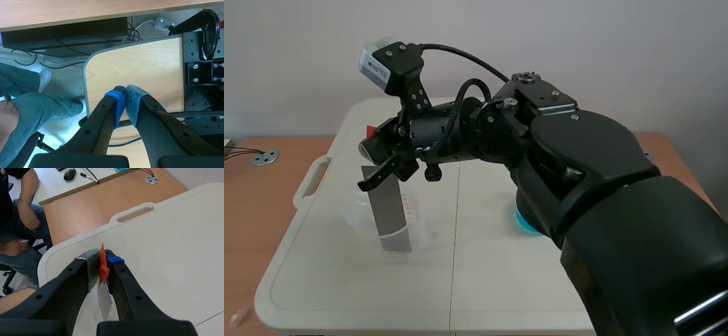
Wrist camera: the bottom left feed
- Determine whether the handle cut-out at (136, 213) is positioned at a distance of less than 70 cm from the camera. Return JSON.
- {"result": true}
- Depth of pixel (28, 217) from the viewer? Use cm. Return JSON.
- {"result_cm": 74.1}
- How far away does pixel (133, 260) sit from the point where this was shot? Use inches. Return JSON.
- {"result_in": 11.6}
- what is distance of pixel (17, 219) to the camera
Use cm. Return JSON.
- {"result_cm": 85.1}
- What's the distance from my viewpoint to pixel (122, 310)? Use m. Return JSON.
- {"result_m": 0.075}
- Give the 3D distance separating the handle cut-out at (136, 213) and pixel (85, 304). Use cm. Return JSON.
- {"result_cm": 25.7}
